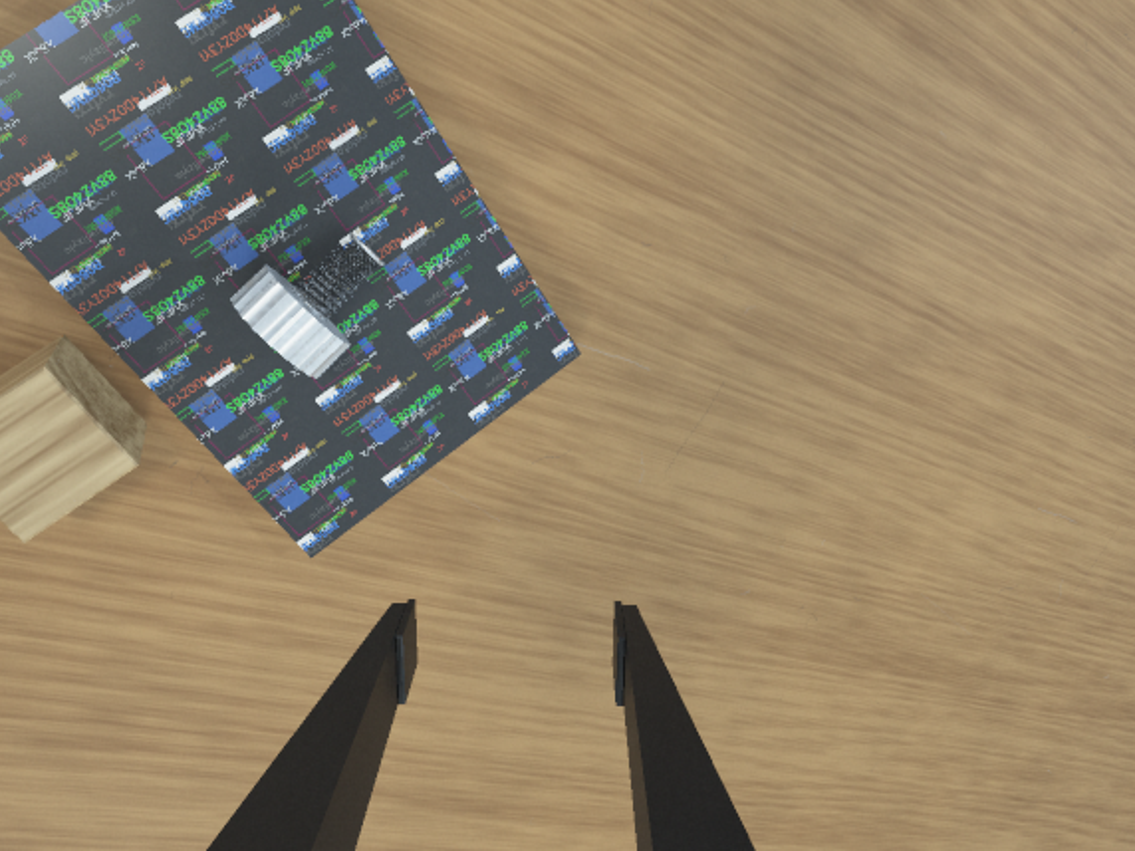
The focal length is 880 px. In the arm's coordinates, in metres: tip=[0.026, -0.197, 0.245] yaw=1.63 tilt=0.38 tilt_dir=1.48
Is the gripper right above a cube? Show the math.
Cube: pixel (40, 439)
Going straight down, the gripper lands at: (345, 332)
Error right in the image ≈ -0.120 m
Error up in the image ≈ -0.021 m
Image right, in the arm's axes = (cos(yaw), sin(yaw)) = (cos(1.63), sin(1.63)) = (-0.059, 0.998)
Image up, in the arm's axes = (-sin(yaw), cos(yaw)) = (-0.998, -0.059)
Move = error right · image right + error up · image up = -0.120 · (-0.059, 0.998) + (-0.021) · (-0.998, -0.059) = (0.028, -0.119) m
Goal = tip + move = (0.026, -0.197) + (0.028, -0.119) = (0.054, -0.316) m
Length of the move = √(0.028² + (-0.119)²) = 0.122 m
Lined up (within 0.02 m)? 0.122 ≥ 0.02, so no
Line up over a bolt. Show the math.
Bolt: pixel (304, 308)
Going straight down, the gripper lands at: (345, 332)
Error right in the image ≈ -0.021 m
Error up in the image ≈ 0.023 m
Image right, in the arm's axes = (cos(yaw), sin(yaw)) = (cos(1.63), sin(1.63)) = (-0.059, 0.998)
Image up, in the arm's axes = (-sin(yaw), cos(yaw)) = (-0.998, -0.059)
Move = error right · image right + error up · image up = -0.021 · (-0.059, 0.998) + 0.023 · (-0.998, -0.059) = (-0.022, -0.022) m
Goal = tip + move = (0.026, -0.197) + (-0.022, -0.022) = (0.004, -0.219) m
Length of the move = √((-0.022)² + (-0.022)²) = 0.031 m
Lined up already (within 0.02 m)? 0.031 ≥ 0.02, so no
